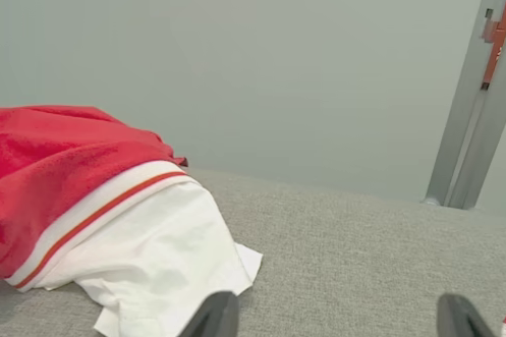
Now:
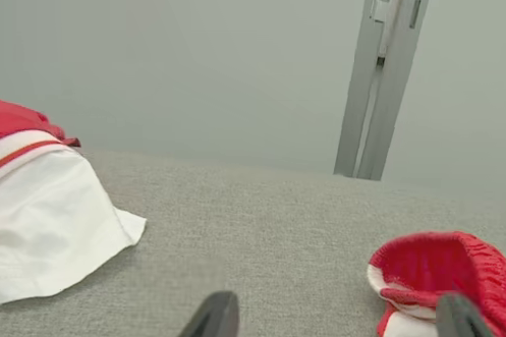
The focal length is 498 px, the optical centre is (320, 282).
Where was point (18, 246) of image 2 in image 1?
[142, 283]
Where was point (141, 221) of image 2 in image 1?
[257, 257]
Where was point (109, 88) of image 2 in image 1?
[209, 103]
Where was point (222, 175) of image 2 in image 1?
[330, 205]
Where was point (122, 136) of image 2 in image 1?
[217, 151]
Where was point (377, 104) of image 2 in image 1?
[478, 128]
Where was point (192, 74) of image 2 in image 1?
[291, 93]
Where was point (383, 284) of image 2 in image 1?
out of view
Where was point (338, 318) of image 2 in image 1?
out of view
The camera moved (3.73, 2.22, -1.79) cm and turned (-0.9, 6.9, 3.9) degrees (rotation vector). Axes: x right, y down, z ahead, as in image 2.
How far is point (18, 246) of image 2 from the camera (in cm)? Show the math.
Match in image 1: (142, 283)
Lens distortion: small
Corrected for the turn = (142, 283) rotated by (0.9, -6.9, -3.9) degrees = (71, 290)
Shift in x = 71 - 18 = 53 px
Pixels from centre = 71 - 320 = -249 px
Depth = (focal length * move right - pixels from centre * move ahead) / shift = (498 * 3.73 - (-249) * (-1.79)) / 53 = (1857.54 - 445.71) / 53 = 1411.83 / 53 = 26.6 cm
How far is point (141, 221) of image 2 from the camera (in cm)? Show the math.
Match in image 1: (257, 257)
Lens distortion: small
Corrected for the turn = (257, 257) rotated by (0.9, -6.9, -3.9) degrees = (193, 255)
Shift in x = 193 - 141 = 52 px
Pixels from centre = 193 - 320 = -127 px
Depth = (focal length * move right - pixels from centre * move ahead) / shift = (498 * 3.73 - (-127) * (-1.79)) / 52 = (1857.54 - 227.33) / 52 = 1630.21 / 52 = 31.4 cm
